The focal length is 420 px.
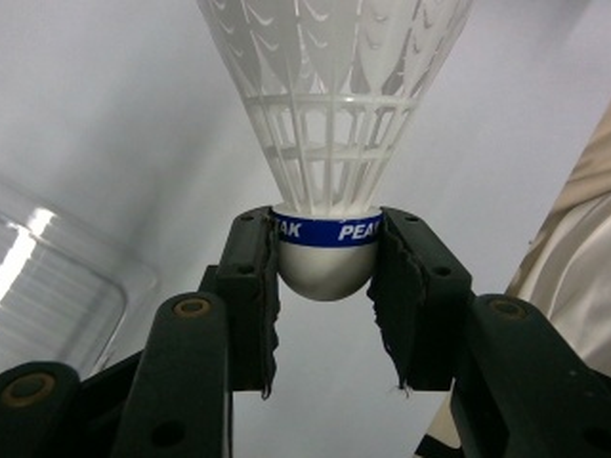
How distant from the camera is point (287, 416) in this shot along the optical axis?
0.253 meters

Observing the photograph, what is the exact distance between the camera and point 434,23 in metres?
0.072

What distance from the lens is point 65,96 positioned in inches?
8.96

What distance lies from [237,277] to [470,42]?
0.262 metres

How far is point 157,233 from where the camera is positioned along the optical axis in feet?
0.780

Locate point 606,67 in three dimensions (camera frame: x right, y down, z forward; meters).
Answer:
(0.202, -0.109, 0.286)

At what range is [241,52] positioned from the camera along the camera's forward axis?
76mm

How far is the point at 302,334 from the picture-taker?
25.4cm

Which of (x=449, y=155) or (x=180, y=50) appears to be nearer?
(x=180, y=50)

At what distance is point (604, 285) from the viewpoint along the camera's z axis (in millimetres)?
314

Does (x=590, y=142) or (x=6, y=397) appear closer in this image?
(x=6, y=397)

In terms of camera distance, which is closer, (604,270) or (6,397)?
(6,397)

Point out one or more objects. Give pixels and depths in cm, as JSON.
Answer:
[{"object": "shuttlecock", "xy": [331, 144], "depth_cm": 7.8}]

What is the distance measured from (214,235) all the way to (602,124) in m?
0.319

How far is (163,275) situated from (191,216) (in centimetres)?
3.8

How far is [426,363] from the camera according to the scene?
0.080 m

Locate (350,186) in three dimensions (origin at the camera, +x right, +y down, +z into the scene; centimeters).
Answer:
(0.9, -0.9, 8.5)

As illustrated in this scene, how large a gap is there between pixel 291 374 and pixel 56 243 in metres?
0.157
